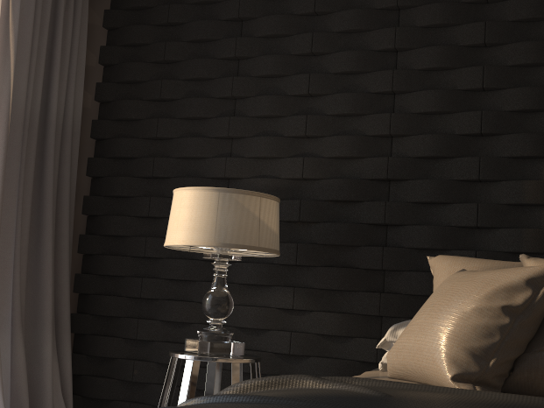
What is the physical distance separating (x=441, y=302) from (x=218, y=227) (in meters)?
0.99

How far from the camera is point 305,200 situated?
138 inches

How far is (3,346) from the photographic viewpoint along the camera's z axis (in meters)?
3.42

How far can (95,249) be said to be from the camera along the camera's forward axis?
3.94m

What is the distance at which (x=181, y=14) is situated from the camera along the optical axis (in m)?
3.93

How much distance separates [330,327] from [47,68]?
1.90m

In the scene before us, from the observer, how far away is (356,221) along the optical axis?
3421mm

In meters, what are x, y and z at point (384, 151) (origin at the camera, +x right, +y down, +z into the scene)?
(0.50, -0.23, 3.43)

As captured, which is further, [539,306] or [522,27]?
[522,27]

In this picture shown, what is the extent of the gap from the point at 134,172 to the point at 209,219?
1137 millimetres

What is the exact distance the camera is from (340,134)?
352cm

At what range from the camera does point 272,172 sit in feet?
11.9

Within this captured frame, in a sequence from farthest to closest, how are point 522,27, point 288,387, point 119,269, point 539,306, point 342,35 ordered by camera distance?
1. point 119,269
2. point 342,35
3. point 522,27
4. point 539,306
5. point 288,387

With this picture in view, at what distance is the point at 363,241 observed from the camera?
339 centimetres

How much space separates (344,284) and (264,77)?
1086mm

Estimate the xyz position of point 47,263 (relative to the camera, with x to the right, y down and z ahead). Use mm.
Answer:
(-1052, 282, 3678)

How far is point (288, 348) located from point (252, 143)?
98cm

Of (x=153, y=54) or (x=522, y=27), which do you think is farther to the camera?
(x=153, y=54)

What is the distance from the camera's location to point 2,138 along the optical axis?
3381 mm

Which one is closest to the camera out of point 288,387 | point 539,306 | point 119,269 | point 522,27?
point 288,387

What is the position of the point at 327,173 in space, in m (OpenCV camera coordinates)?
(0.25, -0.14, 3.50)

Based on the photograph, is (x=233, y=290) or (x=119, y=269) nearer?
(x=233, y=290)

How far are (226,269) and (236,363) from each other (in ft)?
1.28
